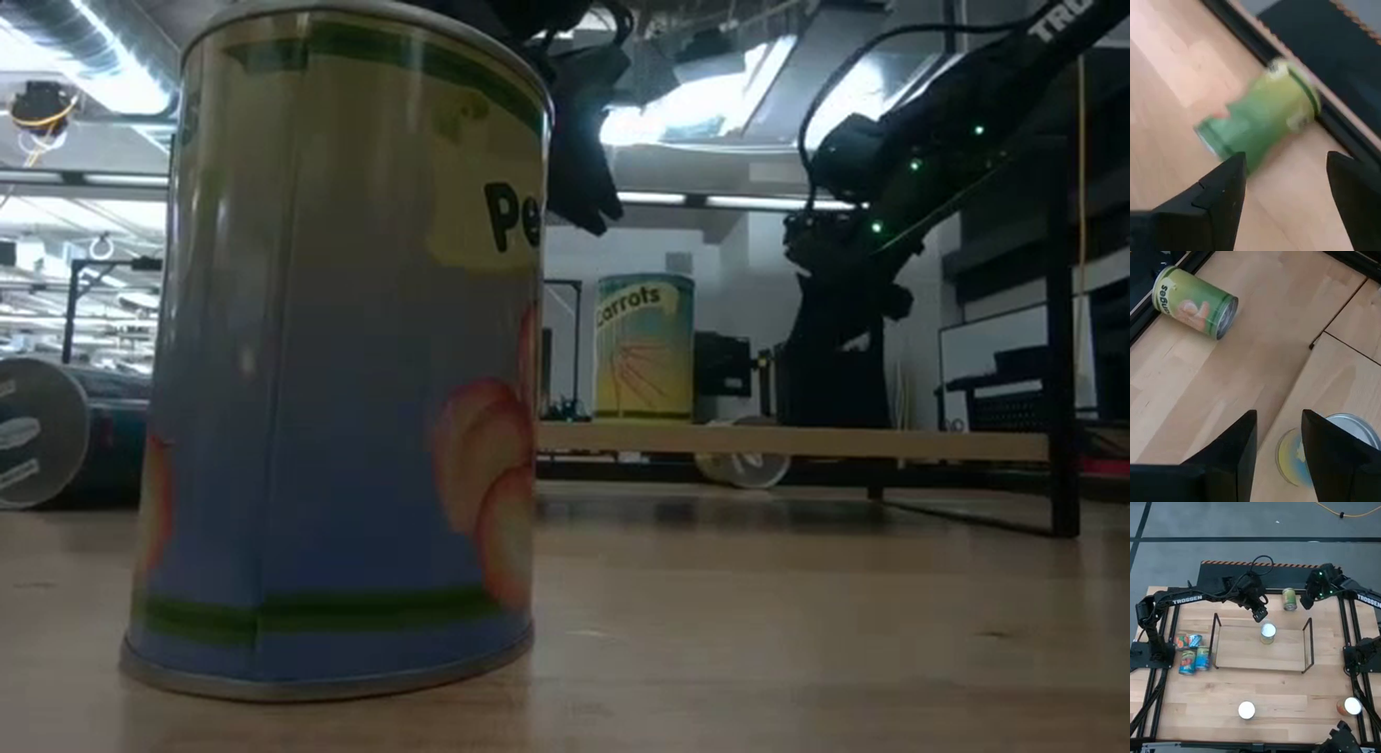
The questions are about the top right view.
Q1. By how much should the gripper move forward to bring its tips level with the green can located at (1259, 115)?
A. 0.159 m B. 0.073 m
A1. B. 0.073 m

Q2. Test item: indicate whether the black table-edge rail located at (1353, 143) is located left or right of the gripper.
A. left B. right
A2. B. right

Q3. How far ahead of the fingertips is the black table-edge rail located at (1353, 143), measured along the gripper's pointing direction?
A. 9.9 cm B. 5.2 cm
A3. A. 9.9 cm

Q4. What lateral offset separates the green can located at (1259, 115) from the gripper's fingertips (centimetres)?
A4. 1.8 cm left

